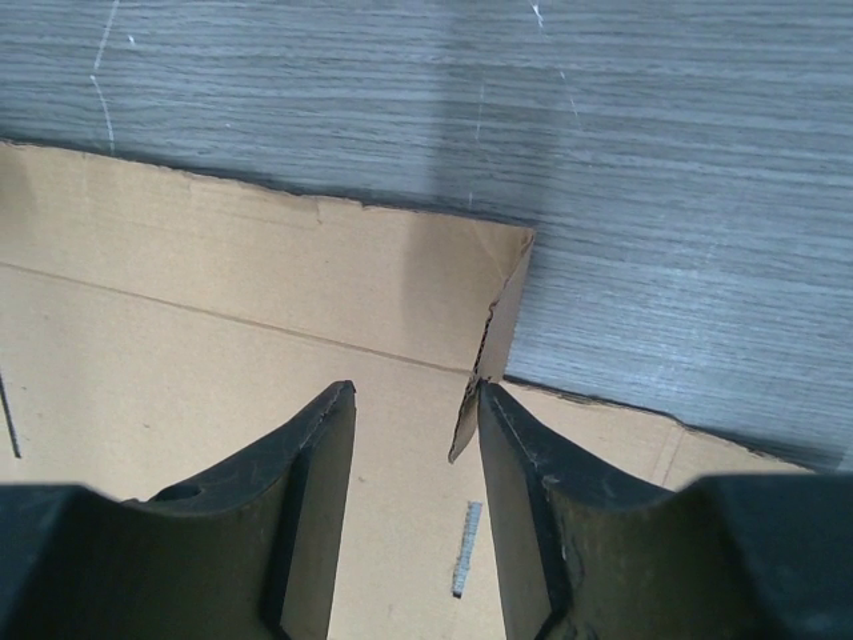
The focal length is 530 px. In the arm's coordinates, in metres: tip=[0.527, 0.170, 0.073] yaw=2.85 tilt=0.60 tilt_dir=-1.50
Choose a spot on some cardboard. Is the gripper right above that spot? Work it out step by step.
Cardboard: at (181, 307)
Going straight down, the gripper lands at: (447, 330)
Offset right in the picture ≈ -0.117 m
Offset up in the picture ≈ 0.001 m
Picture right, in the arm's axes = (cos(yaw), sin(yaw)) = (cos(2.85), sin(2.85)) = (-0.958, 0.287)
Picture up, in the arm's axes = (-sin(yaw), cos(yaw)) = (-0.287, -0.958)
Move = offset right · picture right + offset up · picture up = -0.117 · (-0.958, 0.287) + 0.001 · (-0.287, -0.958) = (0.112, -0.035) m
Goal = tip + move = (0.527, 0.170) + (0.112, -0.035) = (0.639, 0.135) m
Distance to move = √(0.112² + (-0.035)²) = 0.117 m
Lined up (within 0.02 m)? 0.117 ≥ 0.02, so no
